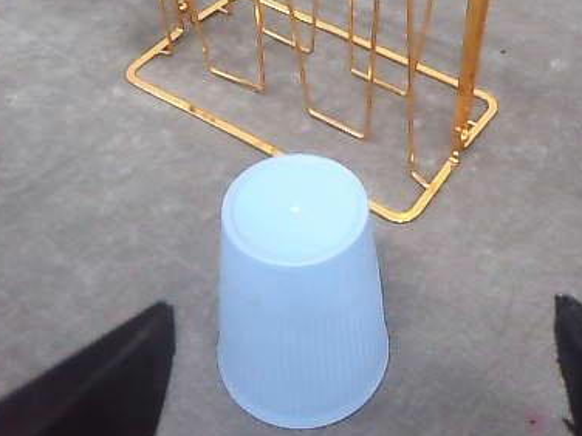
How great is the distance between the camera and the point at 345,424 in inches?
12.96

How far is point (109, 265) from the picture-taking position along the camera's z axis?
1.284 feet

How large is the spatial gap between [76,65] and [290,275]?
0.309m

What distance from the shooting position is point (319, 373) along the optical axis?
0.301 metres

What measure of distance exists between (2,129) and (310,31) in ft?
0.714

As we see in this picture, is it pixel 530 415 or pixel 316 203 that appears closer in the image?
pixel 316 203

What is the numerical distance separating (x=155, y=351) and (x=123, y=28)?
1.482ft

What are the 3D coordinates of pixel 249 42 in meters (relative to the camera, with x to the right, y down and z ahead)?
(-0.030, -0.129, 0.510)

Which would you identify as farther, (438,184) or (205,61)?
(205,61)

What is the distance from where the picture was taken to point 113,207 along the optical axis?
41.7cm

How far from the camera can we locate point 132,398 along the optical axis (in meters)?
0.110

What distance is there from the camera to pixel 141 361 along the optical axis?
0.112m

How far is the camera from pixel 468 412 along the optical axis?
329mm

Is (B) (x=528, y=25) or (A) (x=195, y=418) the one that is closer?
(A) (x=195, y=418)

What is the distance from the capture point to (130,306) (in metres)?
0.375

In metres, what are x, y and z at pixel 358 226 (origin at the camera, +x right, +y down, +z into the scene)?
(0.025, 0.003, 0.265)

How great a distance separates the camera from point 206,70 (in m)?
0.492

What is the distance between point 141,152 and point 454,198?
194 millimetres

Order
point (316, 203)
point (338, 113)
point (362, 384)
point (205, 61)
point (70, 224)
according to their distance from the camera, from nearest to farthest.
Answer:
point (316, 203) < point (362, 384) < point (70, 224) < point (338, 113) < point (205, 61)

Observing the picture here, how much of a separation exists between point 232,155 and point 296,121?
0.161 ft

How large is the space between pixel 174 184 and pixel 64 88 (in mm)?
121

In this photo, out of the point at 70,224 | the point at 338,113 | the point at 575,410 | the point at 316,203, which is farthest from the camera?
the point at 338,113

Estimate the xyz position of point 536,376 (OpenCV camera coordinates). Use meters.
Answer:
(0.119, 0.077, 0.338)
